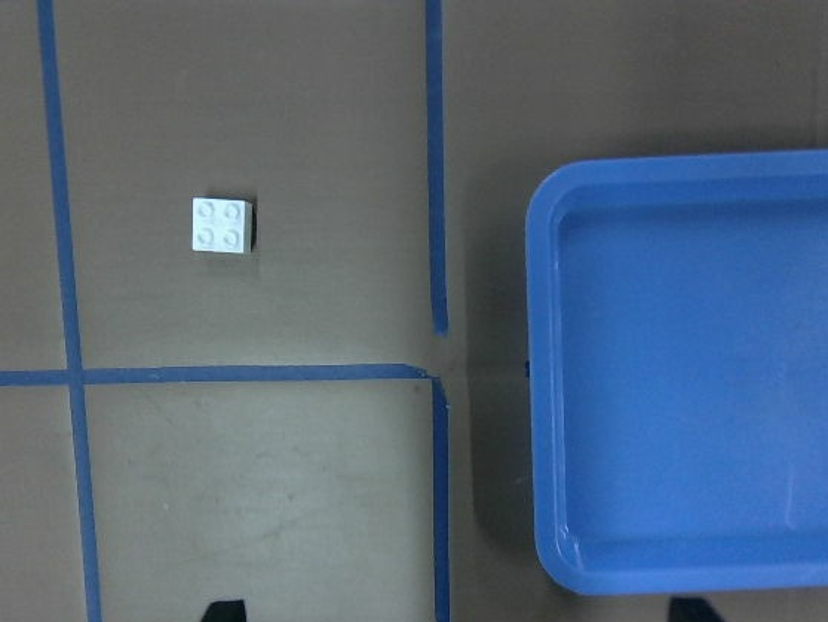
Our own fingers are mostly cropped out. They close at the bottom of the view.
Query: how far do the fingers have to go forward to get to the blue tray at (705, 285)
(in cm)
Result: around 29.1 cm
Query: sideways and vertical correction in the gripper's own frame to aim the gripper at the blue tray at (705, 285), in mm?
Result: right 176 mm, up 72 mm
